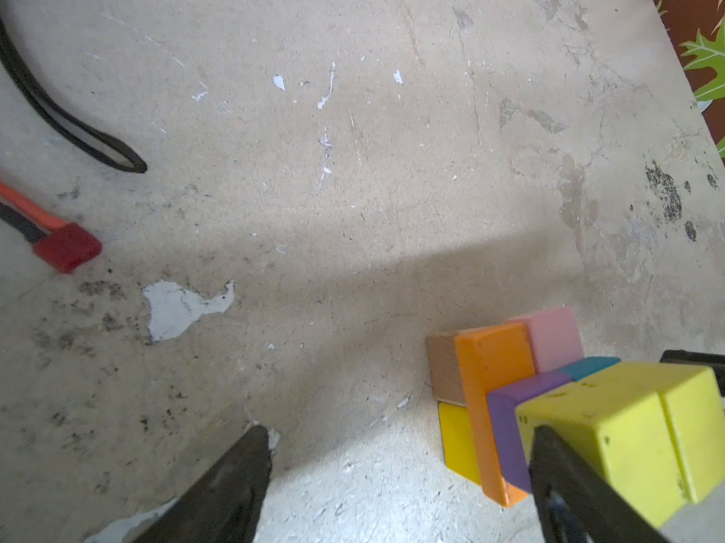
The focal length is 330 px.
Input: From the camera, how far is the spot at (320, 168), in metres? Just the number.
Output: 0.17
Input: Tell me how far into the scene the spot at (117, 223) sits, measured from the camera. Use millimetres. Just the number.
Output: 135
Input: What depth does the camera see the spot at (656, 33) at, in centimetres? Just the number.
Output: 34
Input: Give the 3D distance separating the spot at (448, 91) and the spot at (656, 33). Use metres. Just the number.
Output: 0.36
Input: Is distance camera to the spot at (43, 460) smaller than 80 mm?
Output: no
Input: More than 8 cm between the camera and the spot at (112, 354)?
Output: yes
